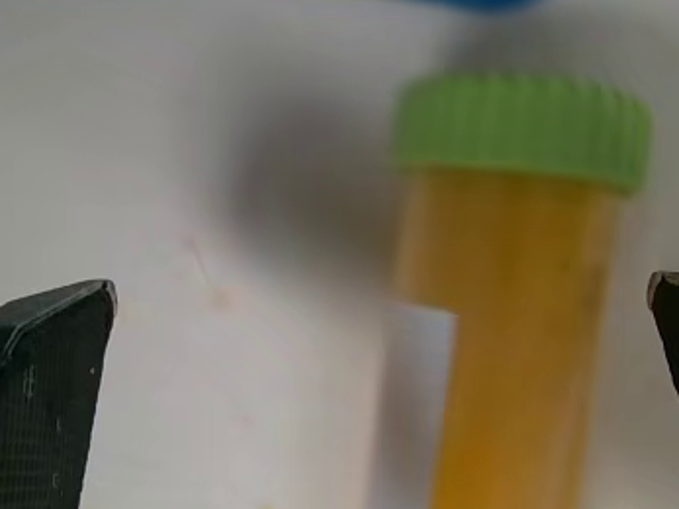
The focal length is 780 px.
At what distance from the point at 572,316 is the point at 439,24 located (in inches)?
2.11

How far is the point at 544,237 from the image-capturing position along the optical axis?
0.346 feet

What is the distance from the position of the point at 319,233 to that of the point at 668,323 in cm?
6.0

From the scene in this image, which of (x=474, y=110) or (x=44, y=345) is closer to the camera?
(x=44, y=345)

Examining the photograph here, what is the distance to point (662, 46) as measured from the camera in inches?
4.77

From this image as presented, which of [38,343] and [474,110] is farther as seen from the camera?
[474,110]

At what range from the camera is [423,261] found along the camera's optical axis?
0.11 m

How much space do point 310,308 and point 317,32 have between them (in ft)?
0.16

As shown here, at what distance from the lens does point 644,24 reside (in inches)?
4.80

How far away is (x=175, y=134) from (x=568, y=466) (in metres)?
0.09

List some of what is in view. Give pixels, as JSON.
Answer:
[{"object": "yellow tube", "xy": [494, 431]}]

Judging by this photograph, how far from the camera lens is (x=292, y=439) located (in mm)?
136

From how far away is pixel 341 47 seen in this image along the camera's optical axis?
5.25 inches

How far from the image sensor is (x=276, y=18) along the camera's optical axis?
13.6 cm

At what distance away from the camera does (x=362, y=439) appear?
0.434 feet

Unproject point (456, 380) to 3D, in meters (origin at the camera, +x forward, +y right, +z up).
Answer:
(0.109, 0.016, -0.018)

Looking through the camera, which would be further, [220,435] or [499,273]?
[220,435]

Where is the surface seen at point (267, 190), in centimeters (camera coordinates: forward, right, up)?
(13.7, -1.3, 1.1)
